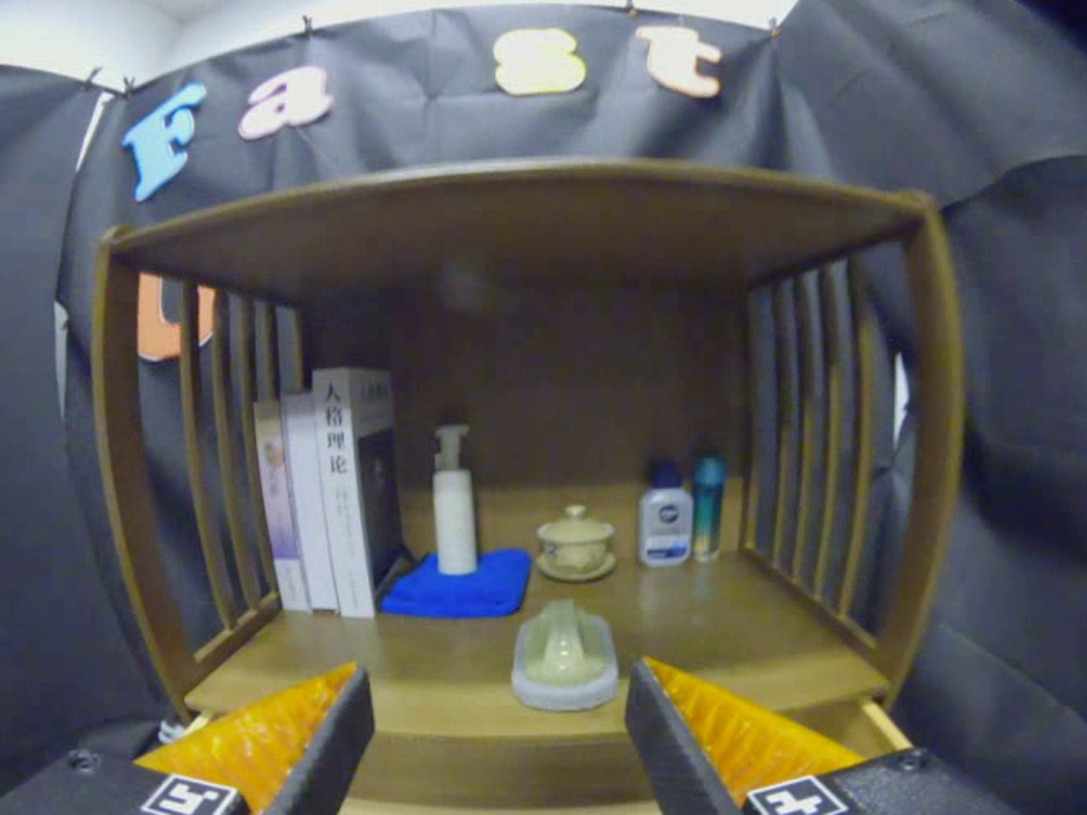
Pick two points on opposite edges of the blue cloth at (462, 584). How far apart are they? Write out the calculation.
Real size: about 13.7 cm
Endpoints: (392, 589), (527, 580)
Size in pixels = sqrt((527 - 392)^2 + (589 - 580)^2) = 135 px
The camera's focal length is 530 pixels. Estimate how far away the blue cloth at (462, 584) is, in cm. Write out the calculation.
Depth = focal length * real size / size in pixels = 530 * 13.7 / 135 = 53.8 cm
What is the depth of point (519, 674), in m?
0.34
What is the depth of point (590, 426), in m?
0.59
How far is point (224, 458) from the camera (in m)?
0.42
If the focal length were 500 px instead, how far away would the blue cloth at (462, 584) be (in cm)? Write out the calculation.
Depth = focal length * real size / size in pixels = 500 * 13.7 / 135 = 50.7 cm
